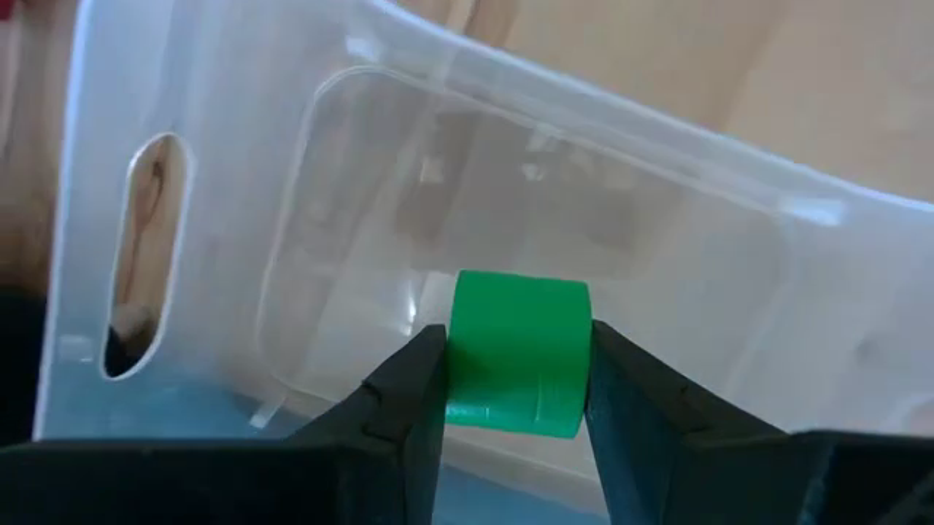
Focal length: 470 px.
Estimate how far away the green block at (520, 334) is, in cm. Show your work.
Real size ≈ 3.3 cm
Endpoints: (510, 430), (526, 278)
Apparent size = √((526 - 510)² + (430 - 278)²) = 153 px
Distance = focal length · real size / apparent size = 470 · 3.3 / 153 = 10.1 cm
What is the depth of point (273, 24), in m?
0.145
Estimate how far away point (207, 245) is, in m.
0.164
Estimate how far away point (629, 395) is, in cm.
7.5
